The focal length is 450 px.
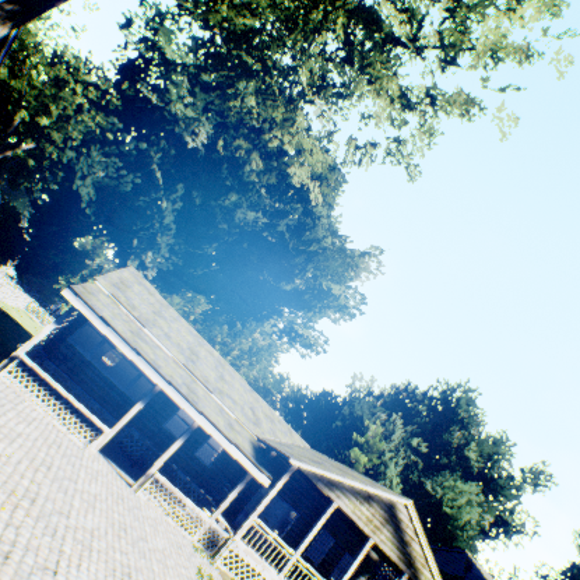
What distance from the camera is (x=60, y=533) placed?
8.52m

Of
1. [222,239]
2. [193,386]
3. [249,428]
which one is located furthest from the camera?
[222,239]

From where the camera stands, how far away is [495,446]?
54.8 metres

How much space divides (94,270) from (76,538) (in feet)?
131

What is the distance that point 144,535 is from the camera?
12417 millimetres

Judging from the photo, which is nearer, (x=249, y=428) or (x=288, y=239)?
(x=249, y=428)

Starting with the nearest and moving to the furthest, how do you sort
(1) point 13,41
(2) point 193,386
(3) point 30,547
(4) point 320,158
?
(3) point 30,547 < (4) point 320,158 < (2) point 193,386 < (1) point 13,41

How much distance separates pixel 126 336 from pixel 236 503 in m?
9.83

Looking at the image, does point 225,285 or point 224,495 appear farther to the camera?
point 225,285

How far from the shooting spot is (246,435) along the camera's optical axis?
2043cm

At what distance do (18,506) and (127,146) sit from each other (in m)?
37.8

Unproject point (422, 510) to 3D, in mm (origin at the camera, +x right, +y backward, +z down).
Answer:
(15684, -50541, 25985)

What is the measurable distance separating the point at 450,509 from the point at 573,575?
44903 millimetres

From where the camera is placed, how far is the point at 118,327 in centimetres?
1628

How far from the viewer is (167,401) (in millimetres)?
21017

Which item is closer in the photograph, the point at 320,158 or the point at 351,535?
the point at 320,158

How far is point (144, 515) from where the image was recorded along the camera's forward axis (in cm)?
1432

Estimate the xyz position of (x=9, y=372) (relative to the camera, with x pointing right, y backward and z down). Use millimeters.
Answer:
(-9911, -16519, 2969)

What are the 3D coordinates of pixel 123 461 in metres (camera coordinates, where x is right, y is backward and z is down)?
(-6.88, -18.94, 7.22)

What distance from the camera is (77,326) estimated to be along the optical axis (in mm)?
20063

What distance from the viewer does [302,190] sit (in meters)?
51.5

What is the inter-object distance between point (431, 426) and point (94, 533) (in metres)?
52.5

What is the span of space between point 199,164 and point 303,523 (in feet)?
119
